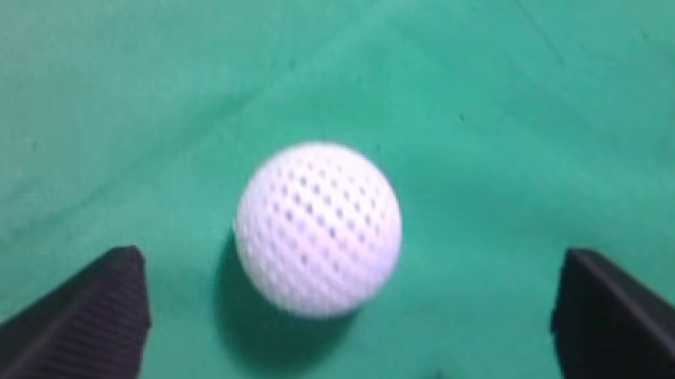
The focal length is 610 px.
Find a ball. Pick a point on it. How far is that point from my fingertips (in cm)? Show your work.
Where the fingertips would meet: pixel (357, 293), depth ≈ 12.0 cm
Ball: pixel (318, 229), depth ≈ 12.9 cm
Ahead = object depth - fingertip depth = 12.9 - 12.0 = 0.9 cm
Right of the fingertips ≈ -0.8 cm
Down from the fingertips ≈ -1.1 cm
Total distance = sqrt(ahead^2 + right^2 + down^2) = sqrt(0.9^2 + (-0.8)^2 + (-1.1)^2) = 1.6 cm
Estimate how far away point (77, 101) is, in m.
0.16
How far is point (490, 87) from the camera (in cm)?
17.5
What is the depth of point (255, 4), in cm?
16.4
